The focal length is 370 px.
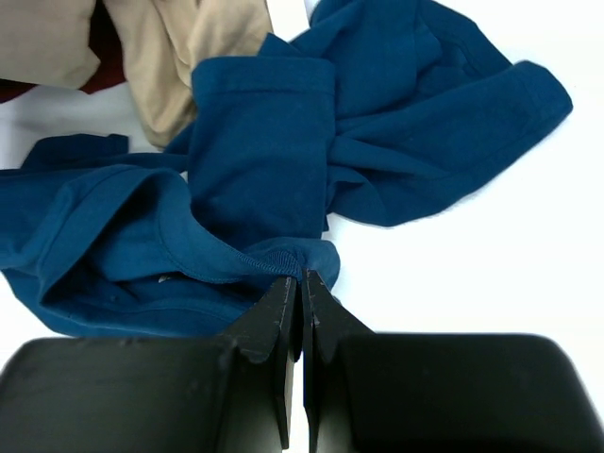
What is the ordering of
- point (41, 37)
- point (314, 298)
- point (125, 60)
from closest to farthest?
point (314, 298) < point (41, 37) < point (125, 60)

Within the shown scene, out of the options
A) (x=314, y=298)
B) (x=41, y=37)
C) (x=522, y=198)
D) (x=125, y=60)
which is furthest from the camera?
(x=522, y=198)

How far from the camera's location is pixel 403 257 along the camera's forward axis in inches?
12.68

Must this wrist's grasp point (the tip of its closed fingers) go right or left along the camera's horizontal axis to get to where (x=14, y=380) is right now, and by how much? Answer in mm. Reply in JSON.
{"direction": "left", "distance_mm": 24}

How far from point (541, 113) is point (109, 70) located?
356 mm

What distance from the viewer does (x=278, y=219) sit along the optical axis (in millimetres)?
281

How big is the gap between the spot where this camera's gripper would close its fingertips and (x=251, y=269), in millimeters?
21

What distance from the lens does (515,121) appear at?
30.0 centimetres

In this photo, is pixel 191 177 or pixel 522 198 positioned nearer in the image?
pixel 191 177

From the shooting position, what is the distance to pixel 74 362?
0.106 feet

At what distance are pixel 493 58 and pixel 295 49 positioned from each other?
163 mm

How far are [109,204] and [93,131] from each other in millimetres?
146

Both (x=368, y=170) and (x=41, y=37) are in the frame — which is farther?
(x=368, y=170)

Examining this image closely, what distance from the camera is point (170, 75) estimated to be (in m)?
0.299

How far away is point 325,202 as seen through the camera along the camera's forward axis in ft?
0.958

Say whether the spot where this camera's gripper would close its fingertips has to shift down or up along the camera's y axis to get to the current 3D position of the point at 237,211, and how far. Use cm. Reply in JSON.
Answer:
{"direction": "up", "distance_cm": 3.1}

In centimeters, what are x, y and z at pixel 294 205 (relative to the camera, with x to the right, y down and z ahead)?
(-0.3, -1.5, 28.3)

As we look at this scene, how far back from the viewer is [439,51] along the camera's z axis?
0.987 ft

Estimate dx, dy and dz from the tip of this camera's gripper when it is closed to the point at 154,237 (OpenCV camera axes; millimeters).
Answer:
(-87, -13, 75)

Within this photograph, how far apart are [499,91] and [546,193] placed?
0.099m

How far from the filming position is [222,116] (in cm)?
26.7

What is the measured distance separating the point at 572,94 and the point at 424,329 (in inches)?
9.31

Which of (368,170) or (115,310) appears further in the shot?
(368,170)

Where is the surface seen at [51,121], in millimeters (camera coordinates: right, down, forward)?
(-220, -92, 326)

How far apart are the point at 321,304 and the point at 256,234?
18.0 cm

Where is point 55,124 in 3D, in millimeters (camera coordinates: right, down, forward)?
(-216, -90, 326)

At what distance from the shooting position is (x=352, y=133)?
0.985ft
